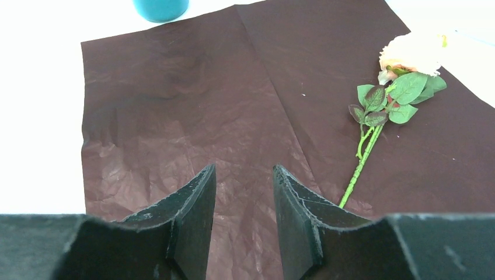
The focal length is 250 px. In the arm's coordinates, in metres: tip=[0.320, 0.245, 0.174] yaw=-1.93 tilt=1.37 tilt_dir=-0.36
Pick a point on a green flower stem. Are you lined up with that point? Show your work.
Green flower stem: at (379, 128)
Spot straight below the gripper: (248, 220)
Offset right in the image: about 0.168 m
Offset up in the image: about 0.110 m
Image right, in the arm's axes = (cos(yaw), sin(yaw)) = (cos(-1.93), sin(-1.93)) = (-0.352, -0.936)
Image up, in the arm's axes = (-sin(yaw), cos(yaw)) = (0.936, -0.352)
Move = offset right * image right + offset up * image up = 0.168 * (-0.352, -0.936) + 0.110 * (0.936, -0.352) = (0.044, -0.196) m
Goal = tip + move = (0.320, 0.245) + (0.044, -0.196) = (0.364, 0.049) m
Distance to move = sqrt(0.044^2 + (-0.196)^2) = 0.201 m
Lined up (within 0.02 m)? 0.201 >= 0.02, so no
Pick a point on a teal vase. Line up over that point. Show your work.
Teal vase: at (159, 11)
Spot straight below the gripper: (248, 220)
Offset right in the image: about -0.148 m
Offset up in the image: about 0.335 m
Image right, in the arm's axes = (cos(yaw), sin(yaw)) = (cos(-1.93), sin(-1.93)) = (-0.352, -0.936)
Image up, in the arm's axes = (-sin(yaw), cos(yaw)) = (0.936, -0.352)
Move = offset right * image right + offset up * image up = -0.148 * (-0.352, -0.936) + 0.335 * (0.936, -0.352) = (0.366, 0.021) m
Goal = tip + move = (0.320, 0.245) + (0.366, 0.021) = (0.686, 0.266) m
Distance to move = sqrt(0.366^2 + 0.021^2) = 0.367 m
Lined up before the move (within 0.02 m)? 0.367 >= 0.02, so no
